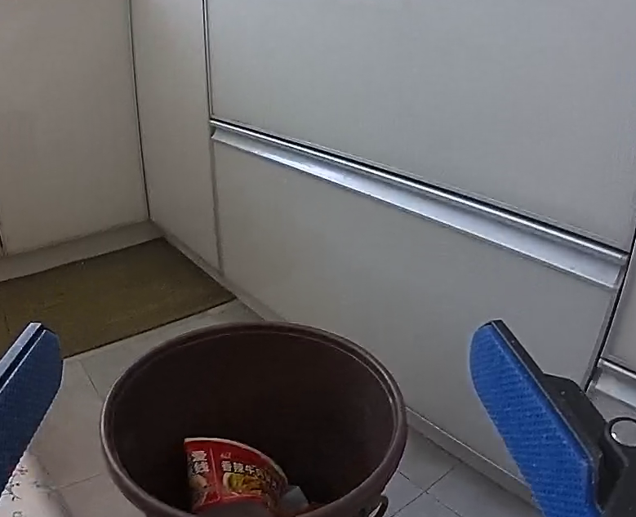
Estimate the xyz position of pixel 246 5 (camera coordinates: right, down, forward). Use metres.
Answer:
(-0.104, -0.384, 0.694)

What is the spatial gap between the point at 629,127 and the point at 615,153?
1.05 inches

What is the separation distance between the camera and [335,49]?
23.01 inches

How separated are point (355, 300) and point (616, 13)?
19.58 inches

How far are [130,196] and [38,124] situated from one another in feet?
1.020

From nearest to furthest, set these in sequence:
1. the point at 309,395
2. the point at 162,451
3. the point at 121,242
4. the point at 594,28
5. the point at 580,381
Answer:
1. the point at 594,28
2. the point at 580,381
3. the point at 162,451
4. the point at 309,395
5. the point at 121,242

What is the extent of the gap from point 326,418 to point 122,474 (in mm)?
256

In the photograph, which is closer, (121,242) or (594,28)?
(594,28)

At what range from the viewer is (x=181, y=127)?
98.1cm

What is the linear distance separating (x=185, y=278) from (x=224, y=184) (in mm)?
358

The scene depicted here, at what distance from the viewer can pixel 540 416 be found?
0.278 feet

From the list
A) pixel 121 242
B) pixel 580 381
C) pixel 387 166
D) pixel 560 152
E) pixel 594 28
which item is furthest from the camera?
pixel 121 242

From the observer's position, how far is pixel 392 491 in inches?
25.70

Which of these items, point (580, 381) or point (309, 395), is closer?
point (580, 381)

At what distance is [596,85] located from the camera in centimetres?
35.9

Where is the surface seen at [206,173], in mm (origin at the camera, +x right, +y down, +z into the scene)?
(-216, -163, 950)

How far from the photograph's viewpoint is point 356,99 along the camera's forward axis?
0.585m

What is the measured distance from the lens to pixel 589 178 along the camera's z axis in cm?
39.3

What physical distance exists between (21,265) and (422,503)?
1.049m

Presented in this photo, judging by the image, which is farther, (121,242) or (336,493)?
(121,242)

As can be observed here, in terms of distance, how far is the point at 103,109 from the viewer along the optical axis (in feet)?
3.577

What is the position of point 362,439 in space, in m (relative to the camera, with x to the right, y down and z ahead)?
(0.048, 0.189, 0.501)

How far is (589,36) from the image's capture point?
34.6 cm
